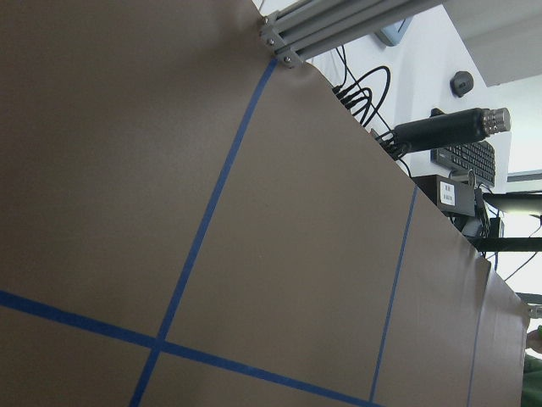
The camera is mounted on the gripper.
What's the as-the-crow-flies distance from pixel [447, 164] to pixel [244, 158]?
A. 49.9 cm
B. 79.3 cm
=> B
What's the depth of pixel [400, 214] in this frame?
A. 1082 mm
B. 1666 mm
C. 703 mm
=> C
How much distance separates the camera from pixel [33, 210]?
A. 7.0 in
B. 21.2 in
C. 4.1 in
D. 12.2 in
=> D
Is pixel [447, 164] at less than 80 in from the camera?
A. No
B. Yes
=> B
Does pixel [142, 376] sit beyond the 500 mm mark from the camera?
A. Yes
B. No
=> B
